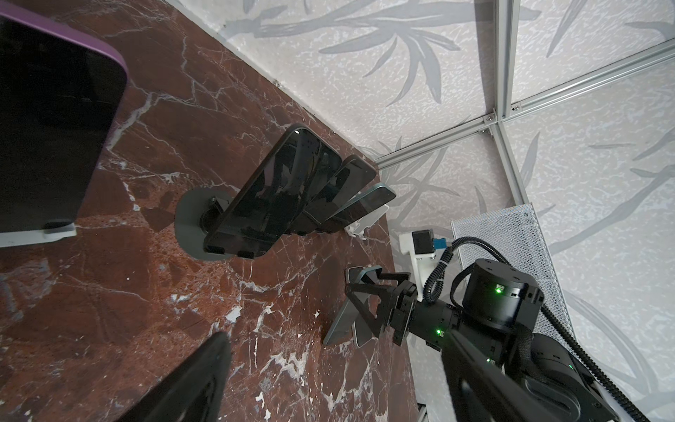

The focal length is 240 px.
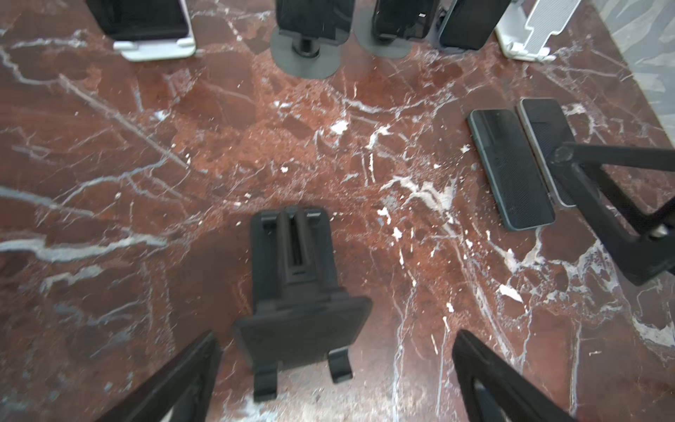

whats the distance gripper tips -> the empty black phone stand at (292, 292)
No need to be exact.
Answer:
Around 0.05 m.
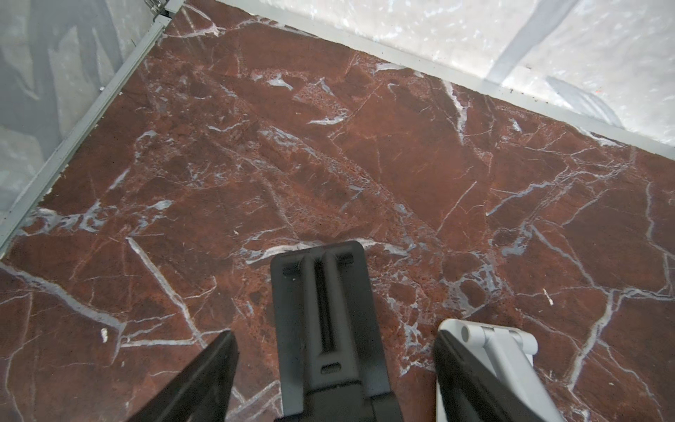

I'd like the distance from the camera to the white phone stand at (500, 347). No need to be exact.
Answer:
Around 0.14 m.
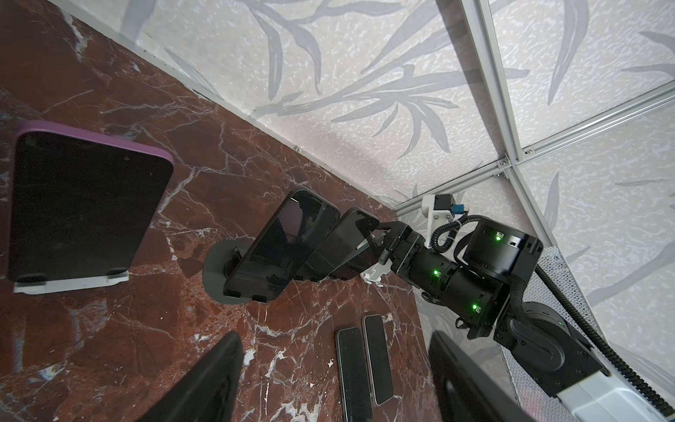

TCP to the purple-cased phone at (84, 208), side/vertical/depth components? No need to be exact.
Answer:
Left: 0.17 m; up: 0.02 m; forward: 0.09 m.
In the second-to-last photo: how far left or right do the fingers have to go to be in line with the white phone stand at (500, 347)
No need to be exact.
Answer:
Right: 0.10 m.
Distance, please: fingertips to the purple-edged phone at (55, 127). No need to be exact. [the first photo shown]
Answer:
Around 0.17 m.
